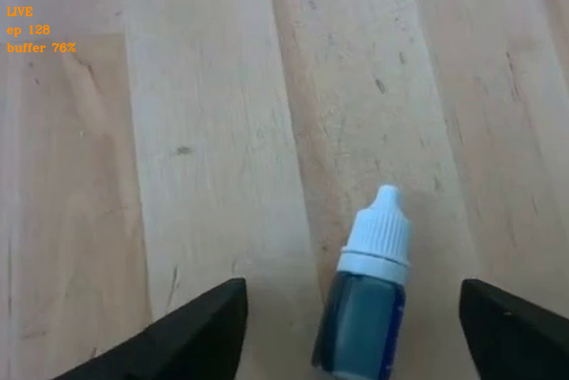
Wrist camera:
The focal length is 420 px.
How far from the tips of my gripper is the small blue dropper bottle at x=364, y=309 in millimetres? about 15 millimetres
